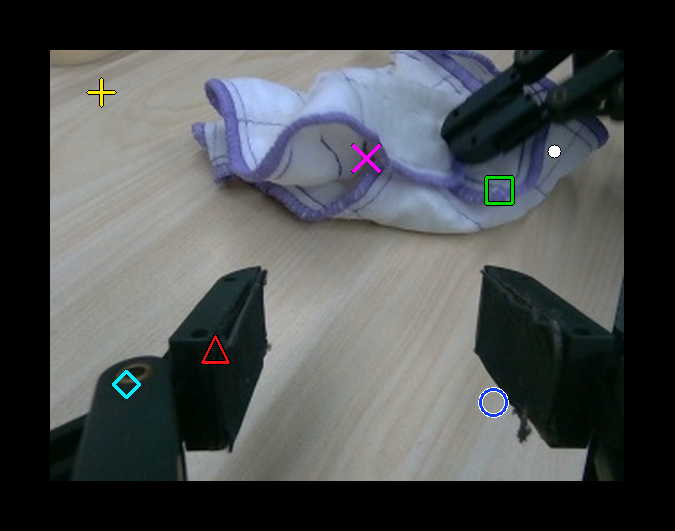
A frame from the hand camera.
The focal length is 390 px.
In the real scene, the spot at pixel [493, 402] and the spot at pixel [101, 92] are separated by 24.3 centimetres, point to point.
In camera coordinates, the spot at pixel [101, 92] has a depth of 20.6 centimetres.
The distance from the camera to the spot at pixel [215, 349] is 6.9 centimetres.
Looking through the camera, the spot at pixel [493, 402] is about 15.3 centimetres away.
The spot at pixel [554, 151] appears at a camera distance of 19.1 centimetres.
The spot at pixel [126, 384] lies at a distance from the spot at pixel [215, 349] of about 1.5 centimetres.
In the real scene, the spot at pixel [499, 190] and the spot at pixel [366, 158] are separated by 7.0 centimetres, point to point.
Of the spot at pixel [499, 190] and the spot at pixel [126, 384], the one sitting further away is the spot at pixel [499, 190].
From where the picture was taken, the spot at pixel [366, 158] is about 16.9 centimetres away.
